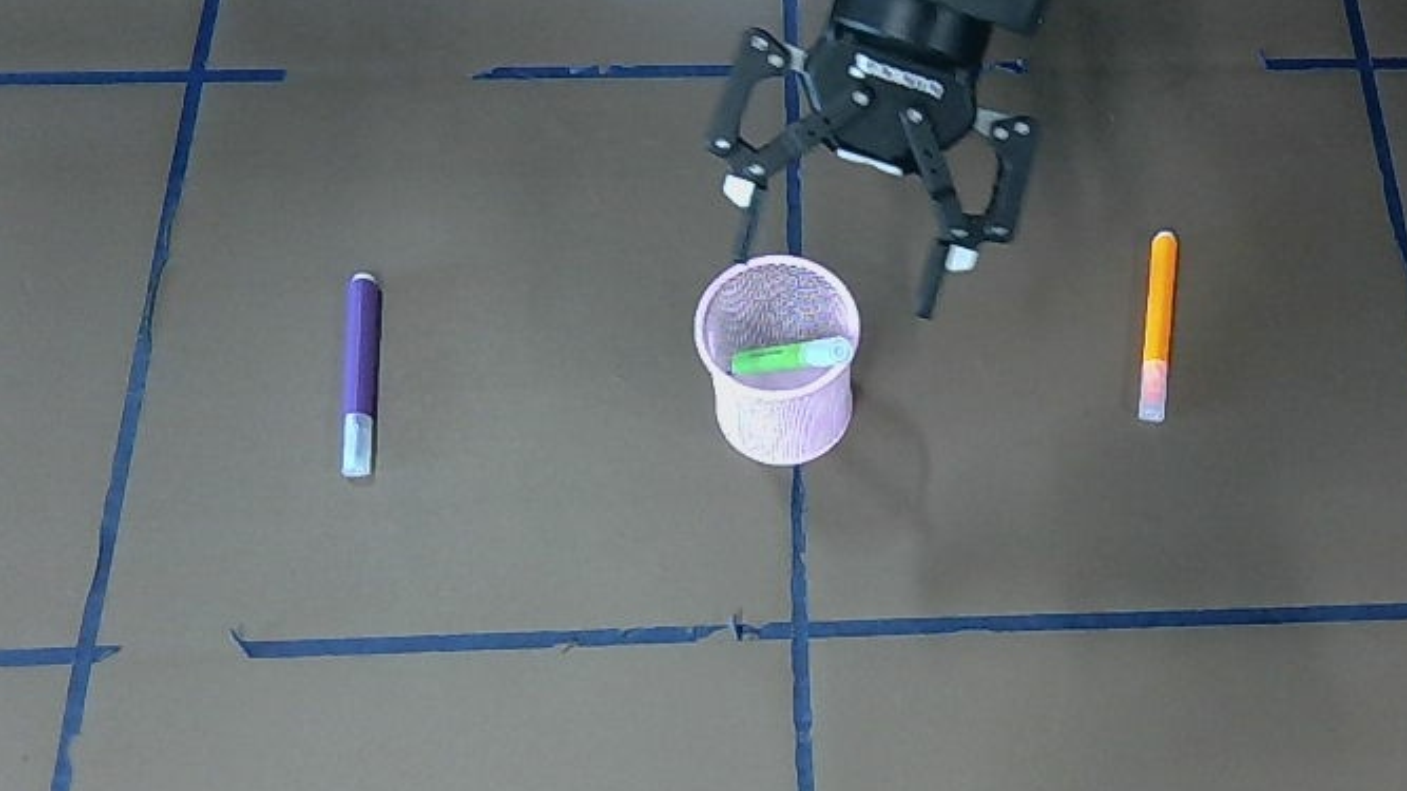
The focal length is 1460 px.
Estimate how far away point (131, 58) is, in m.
0.97
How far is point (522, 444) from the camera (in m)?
0.88
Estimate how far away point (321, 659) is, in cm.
81.1
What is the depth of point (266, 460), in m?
0.86
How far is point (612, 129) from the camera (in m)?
0.97
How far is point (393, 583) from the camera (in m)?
0.84
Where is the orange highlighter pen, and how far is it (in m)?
(1157, 344), 0.914 m
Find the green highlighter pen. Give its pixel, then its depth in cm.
(773, 359), 85.5 cm
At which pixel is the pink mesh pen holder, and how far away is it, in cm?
(779, 353), 84.7 cm
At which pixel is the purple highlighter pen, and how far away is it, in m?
(363, 292), 0.900 m
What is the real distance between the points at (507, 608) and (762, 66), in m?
0.35
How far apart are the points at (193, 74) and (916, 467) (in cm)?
55.4
